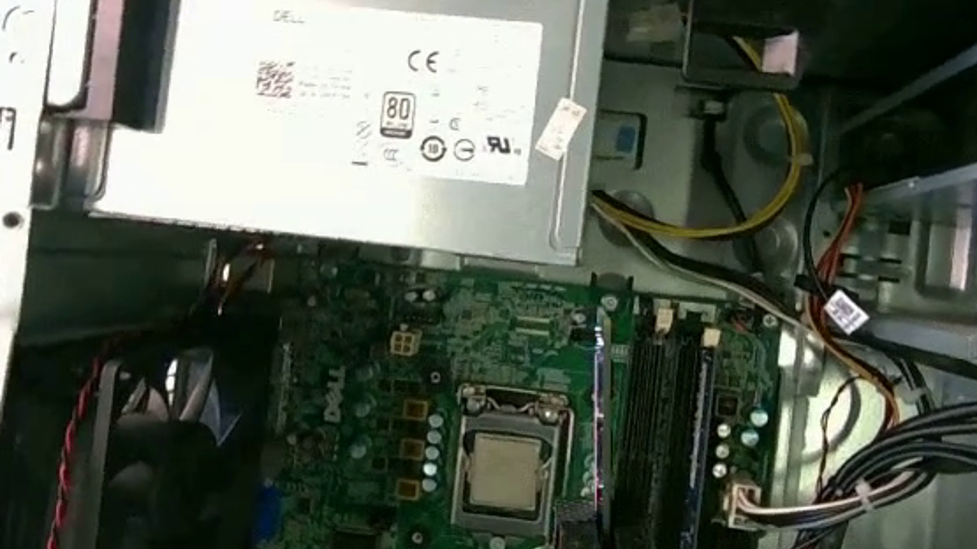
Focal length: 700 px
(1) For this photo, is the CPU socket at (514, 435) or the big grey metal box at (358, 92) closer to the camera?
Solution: The closer one is the big grey metal box.
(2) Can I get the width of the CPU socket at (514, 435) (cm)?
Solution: It's about 5 centimeters across.
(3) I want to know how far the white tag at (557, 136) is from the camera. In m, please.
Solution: Depth: 0.18 meters.
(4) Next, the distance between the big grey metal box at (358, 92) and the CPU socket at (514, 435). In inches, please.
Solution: Just about 7 inches.
